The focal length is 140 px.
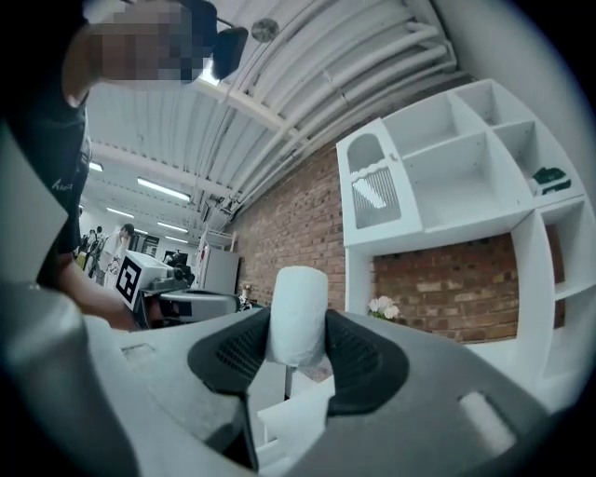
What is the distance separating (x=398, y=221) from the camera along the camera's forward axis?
1.478 ft

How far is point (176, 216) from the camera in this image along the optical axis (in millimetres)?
4375

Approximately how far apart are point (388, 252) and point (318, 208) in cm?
77.3

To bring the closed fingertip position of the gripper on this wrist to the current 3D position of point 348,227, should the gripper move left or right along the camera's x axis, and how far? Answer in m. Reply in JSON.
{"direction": "right", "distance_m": 0.229}

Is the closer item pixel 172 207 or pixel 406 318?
pixel 406 318

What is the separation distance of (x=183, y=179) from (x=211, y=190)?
64.4 centimetres

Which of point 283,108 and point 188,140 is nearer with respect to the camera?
point 283,108

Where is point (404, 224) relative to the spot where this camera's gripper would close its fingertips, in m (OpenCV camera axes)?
(0.381, -0.103, 0.324)

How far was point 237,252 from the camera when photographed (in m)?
2.745

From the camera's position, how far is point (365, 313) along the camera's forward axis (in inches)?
24.85

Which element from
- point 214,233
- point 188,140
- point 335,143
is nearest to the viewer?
point 335,143

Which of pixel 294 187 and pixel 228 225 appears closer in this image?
pixel 294 187

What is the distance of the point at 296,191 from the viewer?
5.467 ft

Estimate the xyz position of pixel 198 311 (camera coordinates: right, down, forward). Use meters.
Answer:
(-0.120, 0.088, 0.137)

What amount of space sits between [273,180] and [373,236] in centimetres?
205.3

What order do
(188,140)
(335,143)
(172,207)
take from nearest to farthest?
(335,143) → (188,140) → (172,207)

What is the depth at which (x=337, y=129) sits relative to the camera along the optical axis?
1284 mm

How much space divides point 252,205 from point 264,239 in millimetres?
1207

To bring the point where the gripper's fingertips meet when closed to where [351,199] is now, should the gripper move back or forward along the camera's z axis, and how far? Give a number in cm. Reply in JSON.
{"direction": "forward", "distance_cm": 52.3}

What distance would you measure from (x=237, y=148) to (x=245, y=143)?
175 mm

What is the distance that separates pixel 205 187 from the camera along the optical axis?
2.634 metres

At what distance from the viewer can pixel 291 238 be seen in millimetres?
1498

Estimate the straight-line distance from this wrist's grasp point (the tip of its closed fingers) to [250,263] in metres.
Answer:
2.209

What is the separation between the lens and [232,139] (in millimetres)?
1799

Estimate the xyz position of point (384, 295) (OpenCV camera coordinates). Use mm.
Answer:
(481, 325, 695)

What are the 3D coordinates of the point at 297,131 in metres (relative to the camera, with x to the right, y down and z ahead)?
(-0.019, -1.338, 1.527)

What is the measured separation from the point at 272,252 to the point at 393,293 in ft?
4.486
